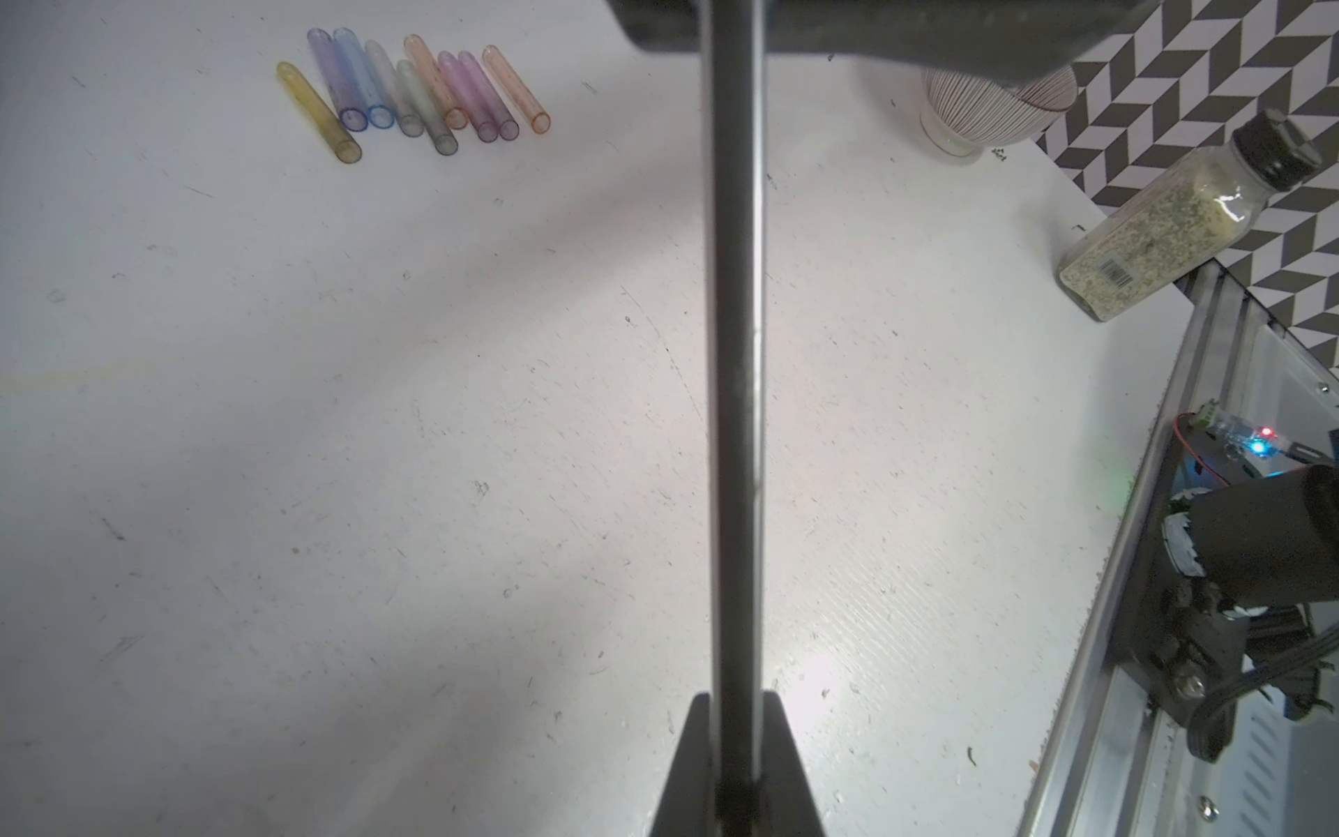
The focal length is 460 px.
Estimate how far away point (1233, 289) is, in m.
0.422
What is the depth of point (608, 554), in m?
0.182
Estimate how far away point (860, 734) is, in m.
0.190
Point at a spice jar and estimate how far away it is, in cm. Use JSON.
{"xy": [1174, 217], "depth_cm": 29.0}
